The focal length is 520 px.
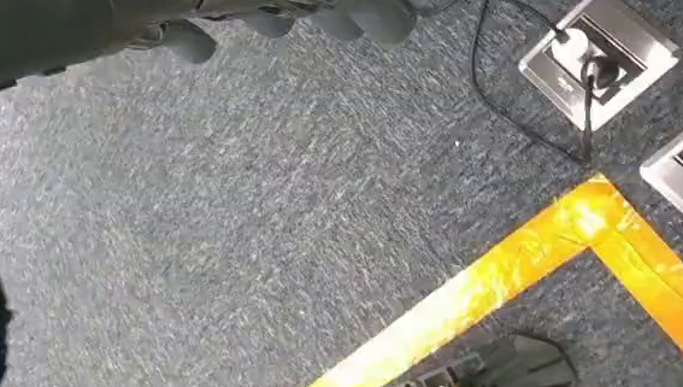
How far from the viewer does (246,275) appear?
0.837m

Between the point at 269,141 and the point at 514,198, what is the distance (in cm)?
38.0

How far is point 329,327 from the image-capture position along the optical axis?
2.488 feet

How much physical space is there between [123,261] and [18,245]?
0.406m

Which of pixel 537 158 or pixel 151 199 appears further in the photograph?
pixel 151 199

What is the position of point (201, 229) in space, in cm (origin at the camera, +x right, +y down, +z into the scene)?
(-24.7, 6.4, 88.8)

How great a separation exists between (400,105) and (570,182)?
0.233 m

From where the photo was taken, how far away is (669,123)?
56.1cm

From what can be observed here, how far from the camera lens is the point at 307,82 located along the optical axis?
0.787 m

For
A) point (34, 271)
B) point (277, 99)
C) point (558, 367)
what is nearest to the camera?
point (558, 367)

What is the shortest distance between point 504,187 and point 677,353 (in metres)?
0.243

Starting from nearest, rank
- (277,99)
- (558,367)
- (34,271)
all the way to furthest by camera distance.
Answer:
(558,367)
(277,99)
(34,271)

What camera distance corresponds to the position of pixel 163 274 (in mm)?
939

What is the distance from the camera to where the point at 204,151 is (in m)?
0.889

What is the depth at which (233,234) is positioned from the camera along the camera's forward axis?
0.854 metres

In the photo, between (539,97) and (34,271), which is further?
(34,271)

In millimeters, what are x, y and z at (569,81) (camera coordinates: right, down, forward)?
(254, -126, 607)

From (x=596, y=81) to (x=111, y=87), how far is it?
2.854ft

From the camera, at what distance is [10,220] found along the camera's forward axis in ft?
3.970

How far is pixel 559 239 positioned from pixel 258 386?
51.1 centimetres

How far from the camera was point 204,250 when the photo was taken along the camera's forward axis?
88.6cm

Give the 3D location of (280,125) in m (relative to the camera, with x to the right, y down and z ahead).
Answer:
(-0.099, -0.106, 0.810)
